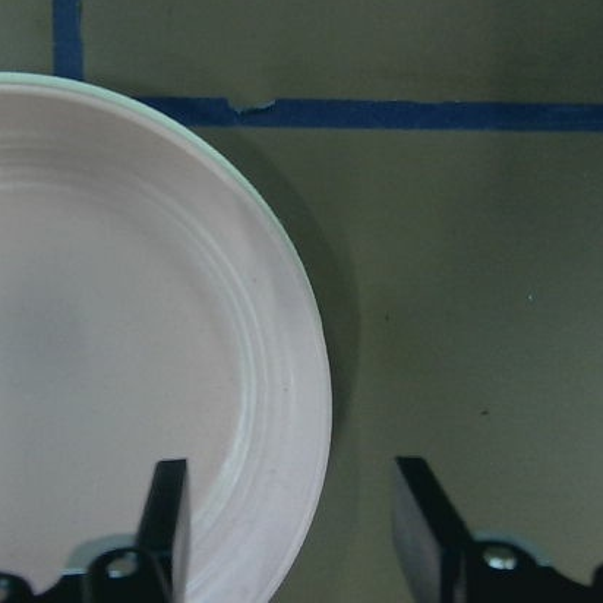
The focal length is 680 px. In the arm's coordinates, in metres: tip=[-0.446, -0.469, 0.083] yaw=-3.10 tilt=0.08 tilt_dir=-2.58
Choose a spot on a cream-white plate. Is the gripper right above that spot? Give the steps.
Cream-white plate: at (32, 296)
Where the gripper would land: (260, 406)
Gap right in the image ≈ -0.077 m
Gap up in the image ≈ 0.039 m
Image right, in the arm's axes = (cos(yaw), sin(yaw)) = (cos(-3.10), sin(-3.10)) = (-0.999, -0.042)
Image up, in the arm's axes = (-sin(yaw), cos(yaw)) = (0.042, -0.999)
Move = gap right * image right + gap up * image up = -0.077 * (-0.999, -0.042) + 0.039 * (0.042, -0.999) = (0.079, -0.036) m
Target = tip + move = (-0.446, -0.469) + (0.079, -0.036) = (-0.367, -0.505) m
Distance to move = sqrt(0.079^2 + (-0.036)^2) = 0.087 m
Lined up (within 0.02 m)? 0.087 >= 0.02, so no
